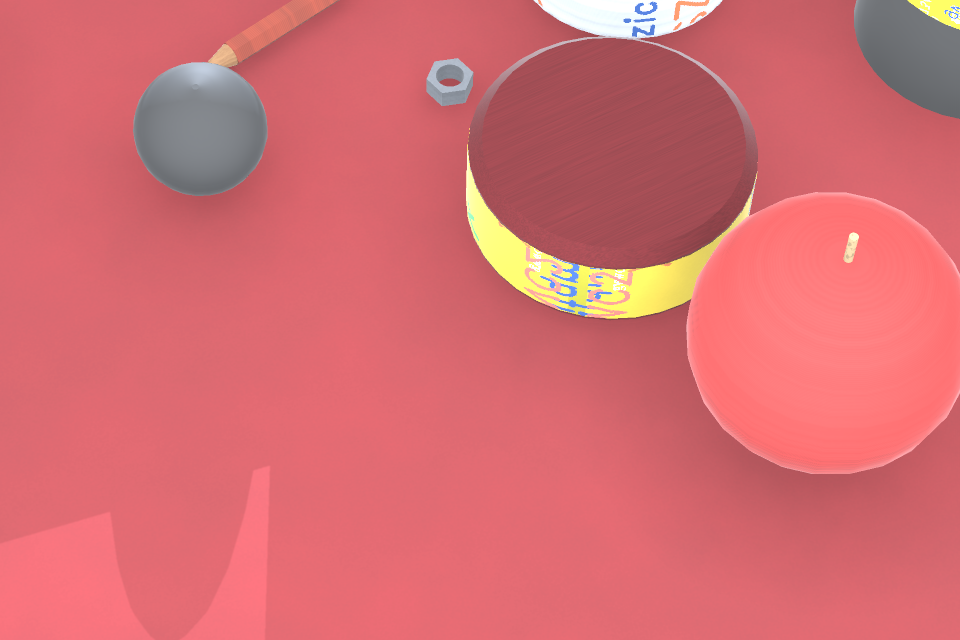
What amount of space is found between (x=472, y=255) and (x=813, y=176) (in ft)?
0.358

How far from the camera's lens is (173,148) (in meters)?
0.699

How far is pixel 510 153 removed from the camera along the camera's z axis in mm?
695

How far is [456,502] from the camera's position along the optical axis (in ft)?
2.203

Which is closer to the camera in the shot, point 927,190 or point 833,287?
point 833,287

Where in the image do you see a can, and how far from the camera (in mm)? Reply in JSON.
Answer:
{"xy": [607, 175], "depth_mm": 691}

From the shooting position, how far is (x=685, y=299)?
2.306 feet

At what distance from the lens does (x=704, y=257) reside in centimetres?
69.0

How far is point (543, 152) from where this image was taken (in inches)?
27.38

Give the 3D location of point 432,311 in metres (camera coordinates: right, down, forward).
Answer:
(-0.014, -0.002, 0.706)

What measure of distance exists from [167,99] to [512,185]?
104 mm

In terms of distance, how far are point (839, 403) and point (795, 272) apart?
1.43 inches

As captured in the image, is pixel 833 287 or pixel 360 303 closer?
pixel 833 287

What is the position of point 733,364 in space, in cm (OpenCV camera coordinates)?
(6.7, 1.2, 63.7)

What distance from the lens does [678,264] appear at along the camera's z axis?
68.4 cm

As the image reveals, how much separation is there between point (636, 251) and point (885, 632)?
0.414 ft

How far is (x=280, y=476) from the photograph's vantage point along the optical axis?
675mm

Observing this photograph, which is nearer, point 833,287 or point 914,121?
point 833,287
